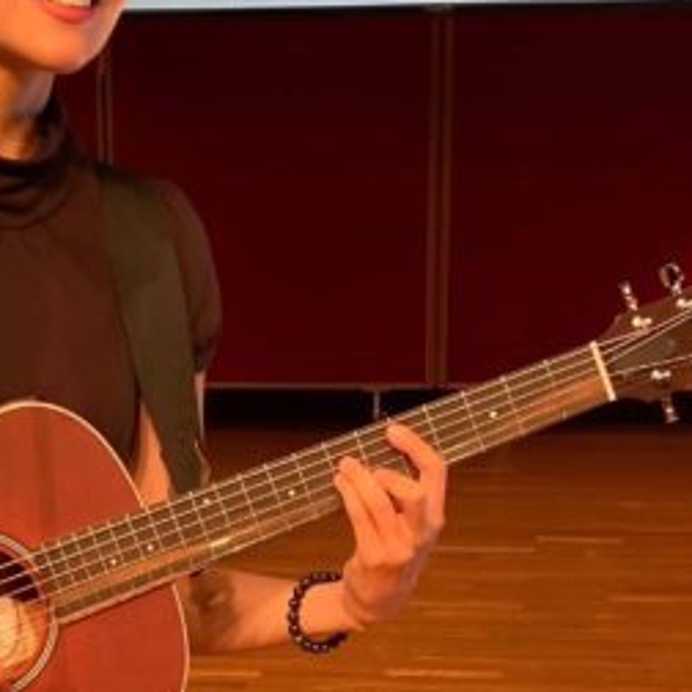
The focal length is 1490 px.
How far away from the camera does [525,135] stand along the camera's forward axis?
14.3ft

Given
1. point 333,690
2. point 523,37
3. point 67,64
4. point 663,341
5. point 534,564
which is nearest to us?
point 67,64

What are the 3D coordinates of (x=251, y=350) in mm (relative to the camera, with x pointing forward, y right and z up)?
(4494, -285, -12)

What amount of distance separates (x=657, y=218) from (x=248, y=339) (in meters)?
1.24

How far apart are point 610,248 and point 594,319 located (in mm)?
222

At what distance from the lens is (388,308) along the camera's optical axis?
14.7 feet

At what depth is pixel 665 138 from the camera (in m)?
4.38

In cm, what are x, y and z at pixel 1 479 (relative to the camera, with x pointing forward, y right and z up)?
(128, -30, -12)

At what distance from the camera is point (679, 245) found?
4438 mm

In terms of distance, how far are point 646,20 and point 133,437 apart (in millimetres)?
3249

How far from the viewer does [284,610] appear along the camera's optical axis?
4.68ft

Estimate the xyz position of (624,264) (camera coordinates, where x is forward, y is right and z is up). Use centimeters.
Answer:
(447, 80, 24)

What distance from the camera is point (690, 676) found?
315cm

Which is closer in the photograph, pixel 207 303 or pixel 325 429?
pixel 207 303

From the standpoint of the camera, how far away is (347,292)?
4461mm

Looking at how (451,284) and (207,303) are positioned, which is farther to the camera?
(451,284)

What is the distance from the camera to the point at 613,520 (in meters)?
3.88

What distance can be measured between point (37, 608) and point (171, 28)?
10.2ft

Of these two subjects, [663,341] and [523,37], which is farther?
[523,37]

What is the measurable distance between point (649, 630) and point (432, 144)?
62.9 inches

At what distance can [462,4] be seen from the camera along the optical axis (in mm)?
3995

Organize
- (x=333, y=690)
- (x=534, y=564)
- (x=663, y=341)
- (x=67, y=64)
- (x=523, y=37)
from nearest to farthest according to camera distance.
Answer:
(x=67, y=64), (x=663, y=341), (x=333, y=690), (x=534, y=564), (x=523, y=37)

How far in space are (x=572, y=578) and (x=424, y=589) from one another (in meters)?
0.35
